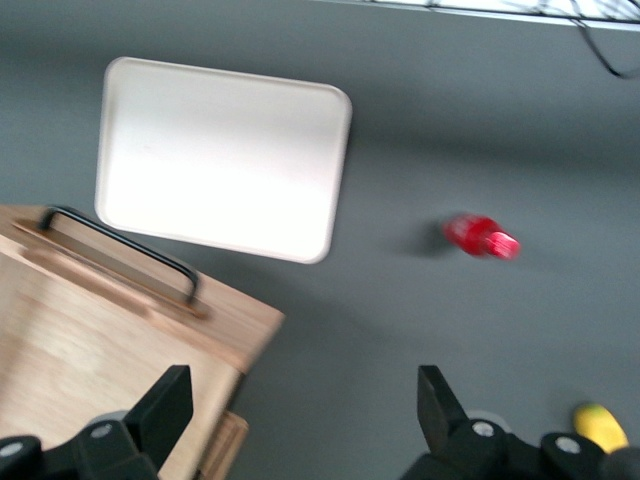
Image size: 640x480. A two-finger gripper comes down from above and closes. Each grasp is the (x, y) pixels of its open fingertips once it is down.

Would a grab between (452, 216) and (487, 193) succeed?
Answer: No

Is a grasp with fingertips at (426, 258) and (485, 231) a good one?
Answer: No

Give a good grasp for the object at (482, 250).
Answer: [[483, 210], [501, 270]]

